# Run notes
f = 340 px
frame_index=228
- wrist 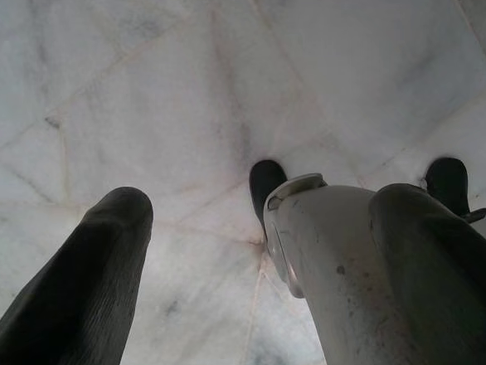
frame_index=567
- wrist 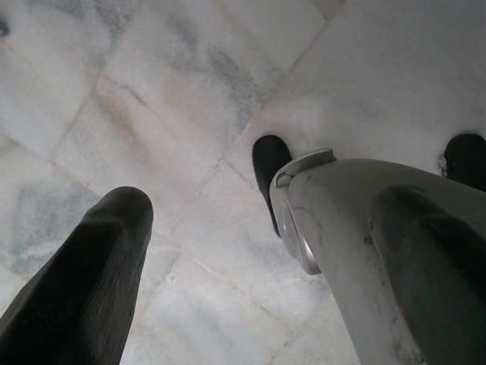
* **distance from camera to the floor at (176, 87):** 57.6 cm
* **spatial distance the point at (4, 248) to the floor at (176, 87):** 45.4 cm
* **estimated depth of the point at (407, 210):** 8.7 cm
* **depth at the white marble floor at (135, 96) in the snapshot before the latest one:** 58.6 cm
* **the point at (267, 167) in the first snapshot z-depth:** 58.6 cm
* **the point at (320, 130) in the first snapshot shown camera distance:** 58.1 cm
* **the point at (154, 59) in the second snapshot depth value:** 57.1 cm
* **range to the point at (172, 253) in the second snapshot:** 62.2 cm
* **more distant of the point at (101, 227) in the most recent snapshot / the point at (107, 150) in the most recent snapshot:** The point at (107, 150) in the most recent snapshot
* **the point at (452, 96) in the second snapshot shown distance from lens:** 56.2 cm
